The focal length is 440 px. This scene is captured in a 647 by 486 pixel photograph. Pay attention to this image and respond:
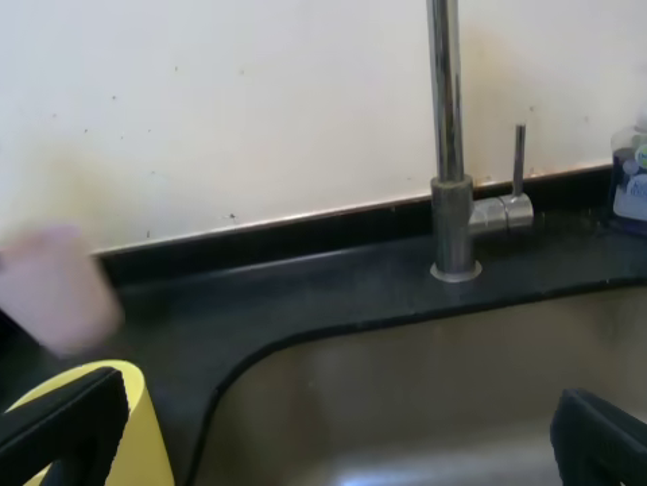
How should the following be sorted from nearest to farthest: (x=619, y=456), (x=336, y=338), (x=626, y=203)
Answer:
(x=619, y=456) → (x=336, y=338) → (x=626, y=203)

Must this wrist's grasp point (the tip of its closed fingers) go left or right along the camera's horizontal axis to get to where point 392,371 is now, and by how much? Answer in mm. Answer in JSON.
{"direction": "right", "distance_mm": 61}

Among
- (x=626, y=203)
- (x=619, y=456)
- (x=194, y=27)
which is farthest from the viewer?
(x=626, y=203)

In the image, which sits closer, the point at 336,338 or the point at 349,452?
the point at 336,338

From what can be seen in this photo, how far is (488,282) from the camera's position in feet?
1.36

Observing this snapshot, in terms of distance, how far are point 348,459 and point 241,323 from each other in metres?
0.18

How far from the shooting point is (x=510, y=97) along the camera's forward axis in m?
0.47

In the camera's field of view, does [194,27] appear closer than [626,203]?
Yes

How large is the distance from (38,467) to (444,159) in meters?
0.38

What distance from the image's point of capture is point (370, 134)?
0.47 metres

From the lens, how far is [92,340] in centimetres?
42.0

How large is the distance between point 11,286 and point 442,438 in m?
0.40

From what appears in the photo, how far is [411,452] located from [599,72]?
1.475 feet

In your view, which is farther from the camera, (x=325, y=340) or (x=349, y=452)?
(x=349, y=452)

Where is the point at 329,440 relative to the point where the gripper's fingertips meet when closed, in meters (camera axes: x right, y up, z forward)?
(0.003, -0.160, 0.337)

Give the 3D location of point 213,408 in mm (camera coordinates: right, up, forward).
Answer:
(-83, -126, 338)

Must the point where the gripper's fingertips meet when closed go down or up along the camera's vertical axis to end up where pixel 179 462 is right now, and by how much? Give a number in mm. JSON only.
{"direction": "down", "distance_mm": 111}

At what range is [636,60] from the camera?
0.46m

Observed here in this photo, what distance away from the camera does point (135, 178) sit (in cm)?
48.2

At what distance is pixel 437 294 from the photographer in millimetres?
408

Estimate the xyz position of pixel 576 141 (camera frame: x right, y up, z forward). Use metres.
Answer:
(0.289, 0.117, 0.494)

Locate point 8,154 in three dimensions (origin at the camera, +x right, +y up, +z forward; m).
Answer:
(-0.328, 0.092, 0.470)

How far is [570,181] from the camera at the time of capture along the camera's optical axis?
0.50 metres

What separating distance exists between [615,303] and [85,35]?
0.55 meters

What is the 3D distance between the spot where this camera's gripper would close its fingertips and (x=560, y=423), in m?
0.05

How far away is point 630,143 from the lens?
1.464 feet

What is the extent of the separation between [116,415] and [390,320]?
1.025 feet
